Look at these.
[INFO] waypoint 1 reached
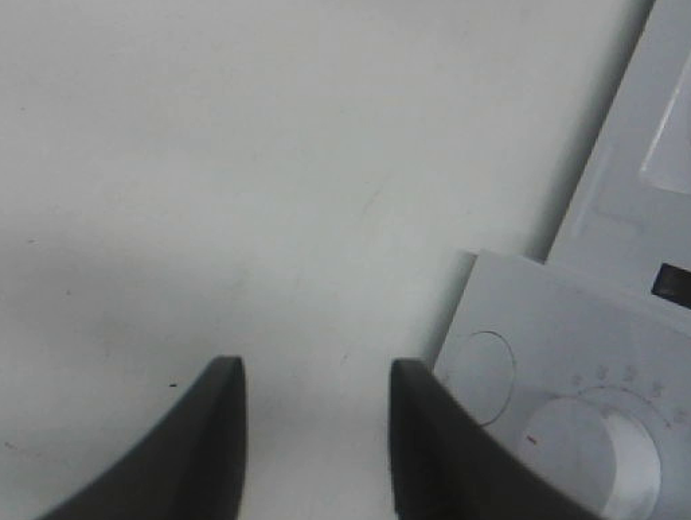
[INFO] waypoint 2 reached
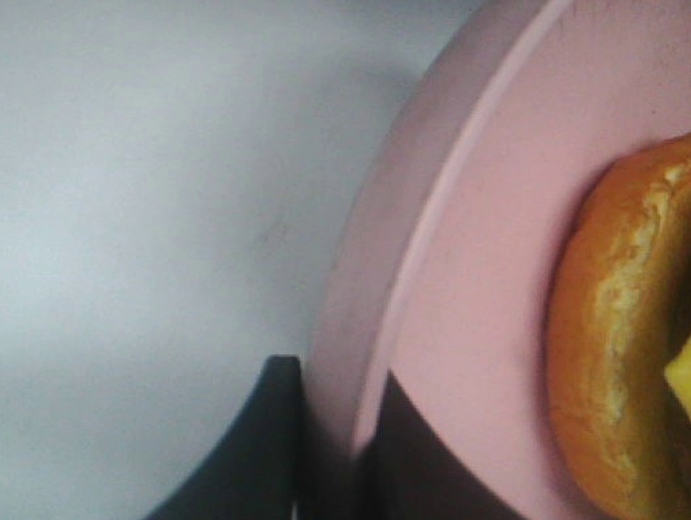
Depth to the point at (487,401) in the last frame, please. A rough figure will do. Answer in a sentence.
Relative to the camera, the point at (487,401) in the last frame sits at a depth of 15 cm.

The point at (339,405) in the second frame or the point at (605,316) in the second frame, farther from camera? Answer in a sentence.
Of the point at (339,405) in the second frame and the point at (605,316) in the second frame, the one farther from the camera is the point at (605,316) in the second frame.

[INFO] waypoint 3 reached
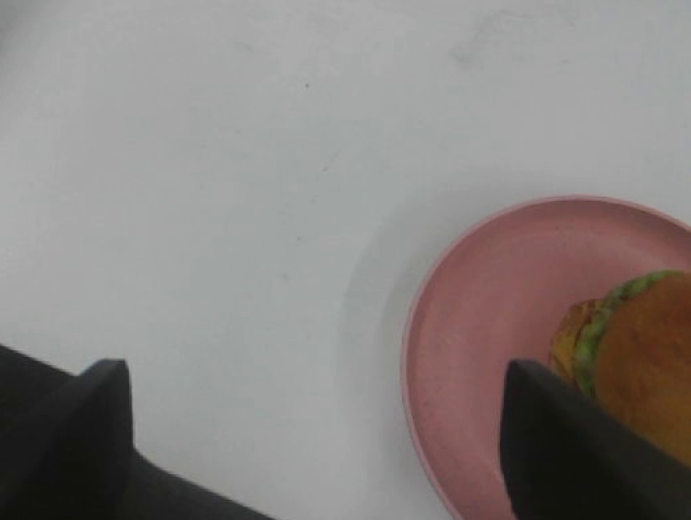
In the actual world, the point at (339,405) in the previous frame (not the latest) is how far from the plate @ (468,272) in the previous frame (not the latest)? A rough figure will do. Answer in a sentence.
The Euclidean distance from the point at (339,405) in the previous frame (not the latest) to the plate @ (468,272) in the previous frame (not the latest) measures 6 cm.

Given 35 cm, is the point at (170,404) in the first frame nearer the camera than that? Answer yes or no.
Yes.

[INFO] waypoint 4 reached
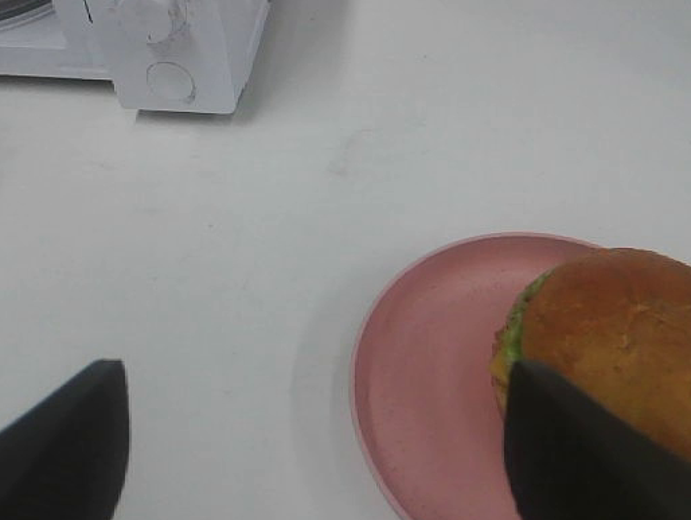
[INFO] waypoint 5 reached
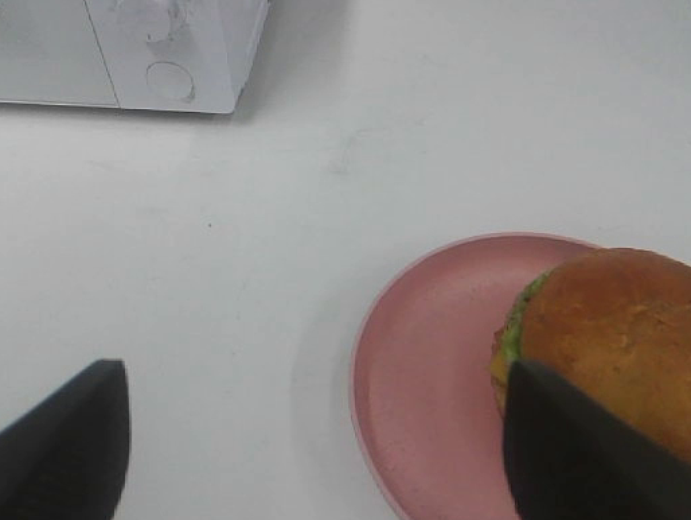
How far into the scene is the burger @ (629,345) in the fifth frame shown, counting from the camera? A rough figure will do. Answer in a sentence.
The burger @ (629,345) in the fifth frame shown has a depth from the camera of 28 cm.

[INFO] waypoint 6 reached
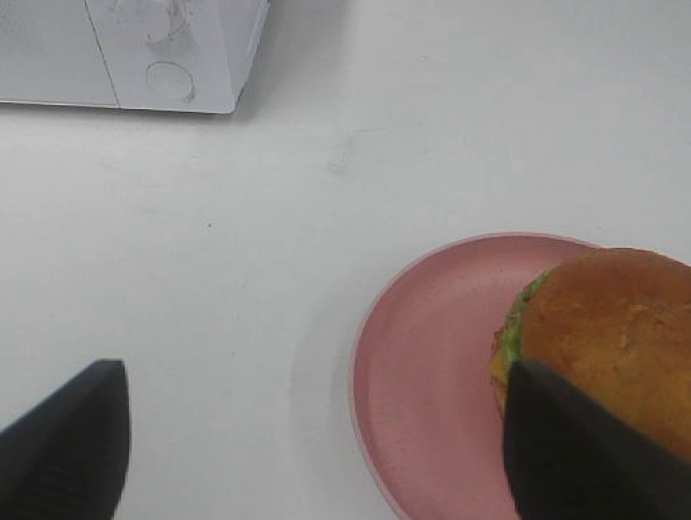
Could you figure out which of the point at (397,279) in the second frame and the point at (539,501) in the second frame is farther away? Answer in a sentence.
Between the point at (397,279) in the second frame and the point at (539,501) in the second frame, the greater distance from the camera belongs to the point at (539,501) in the second frame.

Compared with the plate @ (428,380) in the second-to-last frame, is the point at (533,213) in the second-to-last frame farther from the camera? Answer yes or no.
Yes.

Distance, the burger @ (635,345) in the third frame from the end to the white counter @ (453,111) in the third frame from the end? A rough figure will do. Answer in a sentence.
Going straight from the burger @ (635,345) in the third frame from the end to the white counter @ (453,111) in the third frame from the end covers 30 cm.

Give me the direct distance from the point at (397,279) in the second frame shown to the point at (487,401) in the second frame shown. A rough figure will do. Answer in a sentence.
As the crow flies, the point at (397,279) in the second frame shown to the point at (487,401) in the second frame shown is 7 cm.

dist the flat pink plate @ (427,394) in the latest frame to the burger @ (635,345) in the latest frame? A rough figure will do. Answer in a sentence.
The distance of the flat pink plate @ (427,394) in the latest frame from the burger @ (635,345) in the latest frame is about 12 cm.

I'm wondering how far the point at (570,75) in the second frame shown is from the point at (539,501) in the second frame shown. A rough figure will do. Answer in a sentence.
A straight line from the point at (539,501) in the second frame shown to the point at (570,75) in the second frame shown would be 10 cm long.

